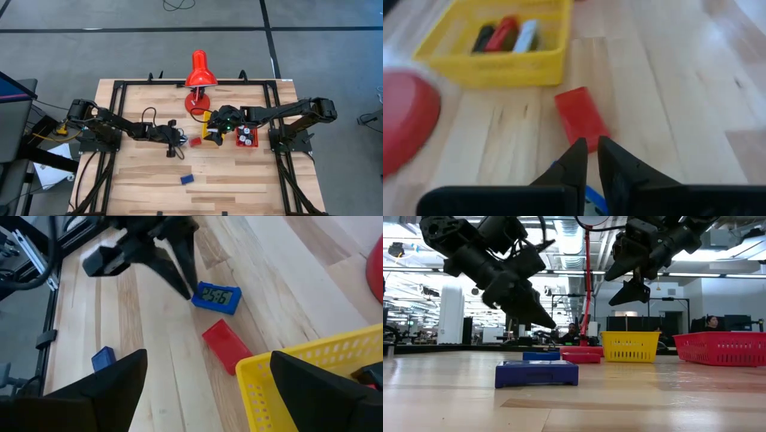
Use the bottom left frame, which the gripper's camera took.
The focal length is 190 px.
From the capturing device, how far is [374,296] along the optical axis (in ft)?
0.651

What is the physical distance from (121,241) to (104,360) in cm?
18.7

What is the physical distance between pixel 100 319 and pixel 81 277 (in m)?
0.165

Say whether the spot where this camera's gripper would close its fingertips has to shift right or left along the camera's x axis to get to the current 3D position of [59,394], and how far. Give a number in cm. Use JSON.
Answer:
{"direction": "left", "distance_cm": 5.2}

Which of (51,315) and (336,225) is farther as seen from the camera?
(51,315)

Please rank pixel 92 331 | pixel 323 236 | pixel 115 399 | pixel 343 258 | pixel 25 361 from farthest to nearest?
1. pixel 25 361
2. pixel 92 331
3. pixel 323 236
4. pixel 343 258
5. pixel 115 399

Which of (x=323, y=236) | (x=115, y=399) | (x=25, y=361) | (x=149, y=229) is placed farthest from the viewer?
(x=25, y=361)

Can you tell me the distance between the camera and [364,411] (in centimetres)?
5.5

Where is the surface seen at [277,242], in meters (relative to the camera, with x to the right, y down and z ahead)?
(0.120, -0.117, 0.272)

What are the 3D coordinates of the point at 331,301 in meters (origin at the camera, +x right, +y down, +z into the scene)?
(0.156, -0.027, 0.214)

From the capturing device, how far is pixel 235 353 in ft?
0.724

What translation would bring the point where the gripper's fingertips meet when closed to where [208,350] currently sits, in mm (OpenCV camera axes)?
(11, 14, 146)

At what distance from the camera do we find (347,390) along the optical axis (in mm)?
63

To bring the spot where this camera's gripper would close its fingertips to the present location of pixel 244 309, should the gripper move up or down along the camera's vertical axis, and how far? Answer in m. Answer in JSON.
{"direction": "up", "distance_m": 0.039}

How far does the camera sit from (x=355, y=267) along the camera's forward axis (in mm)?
217

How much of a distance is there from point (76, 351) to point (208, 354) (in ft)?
0.881

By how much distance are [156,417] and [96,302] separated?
0.271m

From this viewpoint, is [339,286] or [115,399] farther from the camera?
[339,286]

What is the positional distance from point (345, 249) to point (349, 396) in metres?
0.243

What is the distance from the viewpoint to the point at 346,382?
6.9cm

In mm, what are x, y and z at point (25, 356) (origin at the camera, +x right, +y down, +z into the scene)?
(-372, 69, 429)

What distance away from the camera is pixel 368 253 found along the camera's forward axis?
217 millimetres

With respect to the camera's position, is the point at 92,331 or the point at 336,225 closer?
the point at 336,225

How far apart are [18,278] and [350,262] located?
0.804 metres

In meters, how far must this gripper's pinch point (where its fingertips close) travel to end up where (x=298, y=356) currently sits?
0.101

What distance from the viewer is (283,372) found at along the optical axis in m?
0.094

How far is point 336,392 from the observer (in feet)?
0.210
